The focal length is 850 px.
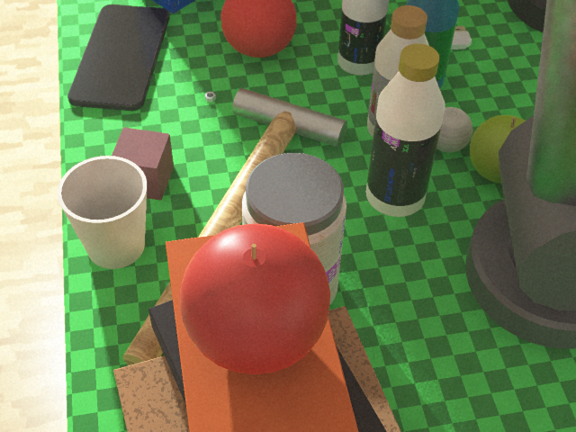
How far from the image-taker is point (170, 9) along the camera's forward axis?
93.6 centimetres

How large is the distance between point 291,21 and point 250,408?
500 mm

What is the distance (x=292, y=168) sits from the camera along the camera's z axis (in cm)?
62.4

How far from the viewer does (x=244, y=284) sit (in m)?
0.42

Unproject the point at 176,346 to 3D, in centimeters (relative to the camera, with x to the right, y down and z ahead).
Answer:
(-7.2, 8.4, 54.5)

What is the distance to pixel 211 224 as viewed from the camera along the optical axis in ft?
2.36

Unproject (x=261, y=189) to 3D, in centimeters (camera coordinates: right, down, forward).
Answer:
(-1.9, -1.9, 61.1)

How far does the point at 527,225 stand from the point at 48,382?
1272 millimetres

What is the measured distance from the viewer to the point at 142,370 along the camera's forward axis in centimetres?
56.2

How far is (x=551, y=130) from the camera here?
55.5cm

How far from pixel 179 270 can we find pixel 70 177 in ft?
0.70

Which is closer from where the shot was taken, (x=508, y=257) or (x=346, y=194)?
(x=508, y=257)

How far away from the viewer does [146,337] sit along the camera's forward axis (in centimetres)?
64.8

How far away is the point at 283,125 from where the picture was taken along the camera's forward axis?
796 millimetres

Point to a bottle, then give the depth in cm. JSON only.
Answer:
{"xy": [406, 134], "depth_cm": 68.0}

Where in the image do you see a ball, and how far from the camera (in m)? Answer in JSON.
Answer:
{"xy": [454, 130], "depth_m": 0.779}

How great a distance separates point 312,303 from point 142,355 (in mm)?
248

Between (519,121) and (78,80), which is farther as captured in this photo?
(78,80)

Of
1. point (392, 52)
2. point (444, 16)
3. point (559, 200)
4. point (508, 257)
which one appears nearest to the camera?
point (559, 200)
